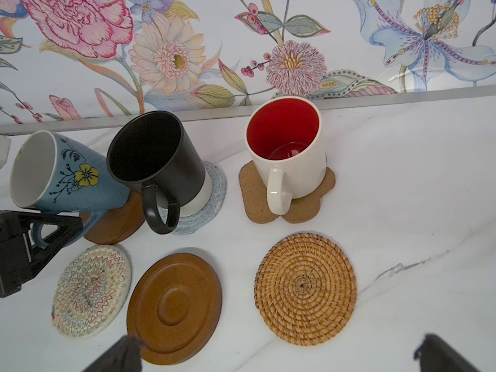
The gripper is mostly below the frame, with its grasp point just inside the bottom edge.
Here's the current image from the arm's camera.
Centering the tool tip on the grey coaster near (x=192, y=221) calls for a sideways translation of 4.4 in left.
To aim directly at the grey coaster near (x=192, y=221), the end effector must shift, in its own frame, down.
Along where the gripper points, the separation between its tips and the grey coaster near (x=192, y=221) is 9.7 in.
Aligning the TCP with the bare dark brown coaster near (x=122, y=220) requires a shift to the left.
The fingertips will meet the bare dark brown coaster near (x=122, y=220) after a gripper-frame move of 8.3 in left, 4.4 in down and 10.3 in forward.
